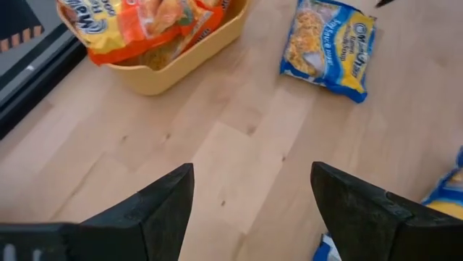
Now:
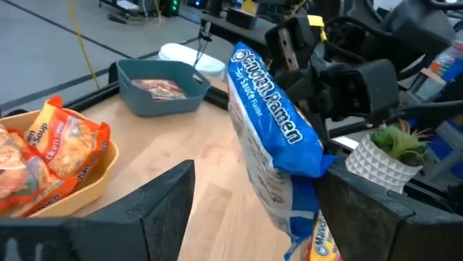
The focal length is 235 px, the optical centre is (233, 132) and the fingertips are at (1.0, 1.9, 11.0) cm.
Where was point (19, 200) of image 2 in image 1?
[181, 30]
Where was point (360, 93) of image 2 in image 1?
out of view
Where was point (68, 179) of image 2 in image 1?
[215, 10]
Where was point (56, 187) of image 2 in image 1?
[207, 19]
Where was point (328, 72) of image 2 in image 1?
out of view
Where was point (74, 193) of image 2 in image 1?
[219, 28]
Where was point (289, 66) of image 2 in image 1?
out of view
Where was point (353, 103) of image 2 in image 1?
out of view
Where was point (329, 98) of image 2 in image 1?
out of view
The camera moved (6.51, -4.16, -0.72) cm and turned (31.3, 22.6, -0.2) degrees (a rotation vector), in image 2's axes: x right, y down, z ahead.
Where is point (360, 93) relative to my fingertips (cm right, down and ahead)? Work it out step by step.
Same point in image 1: out of view, so can't triangulate
Depth ≈ 22.0 cm
Right of the camera = (x - centre x) · depth / focal length = (360 - 233) · 22.0 / 235 = 11.9 cm
Down from the camera = (y - centre y) · depth / focal length = (93 - 132) · 22.0 / 235 = -3.7 cm
Offset = (right, down, depth) - fingertips = (11.9, -3.7, 22.0) - (1.0, 1.9, 11.0) = (10.9, -5.6, 11.0) cm
If I closed now, would that point be between the fingertips? no
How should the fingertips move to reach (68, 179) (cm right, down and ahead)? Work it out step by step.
Same point in image 1: (215, 10)
Lens distortion: small
With the camera's turn undone = (215, 10) rotated by (-31.3, -22.6, 0.2) degrees = (120, 144)
Shift in x = 120 - 68 = 52 px
Pixels from centre = 120 - 233 = -113 px
Depth = (focal length · move right - pixels from centre · move ahead) / shift = (235 · 6.51 - (-113) · (-0.72)) / 52 = (1529.85 - 81.36) / 52 = 1448.49 / 52 = 27.9 cm
Right of the camera ≈ -19.9 cm
Down from the camera ≈ 5.6 cm
Offset = (right, down, depth) - fingertips = (-19.9, 5.6, 27.9) - (1.0, 1.9, 11.0) = (-20.9, 3.7, 16.9) cm
If I closed now, would that point be between the fingertips? no
